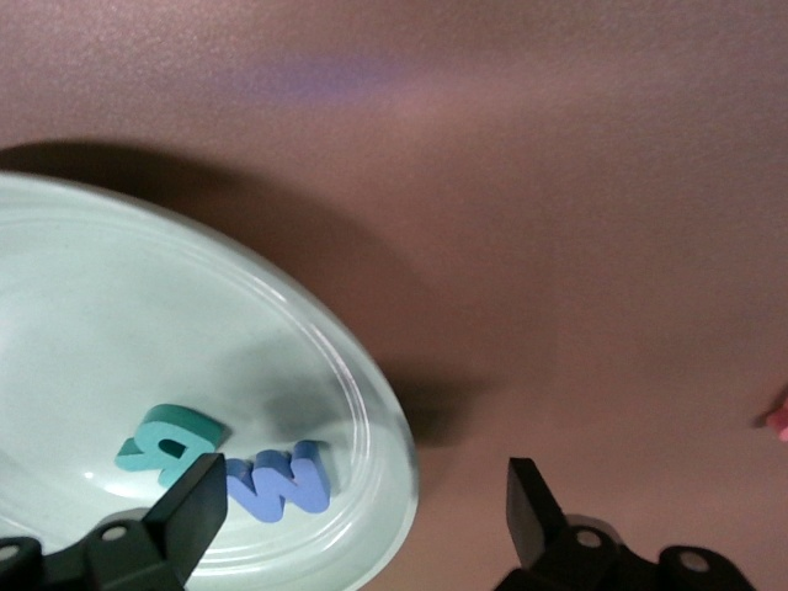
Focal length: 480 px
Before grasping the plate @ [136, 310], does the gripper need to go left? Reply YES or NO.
YES
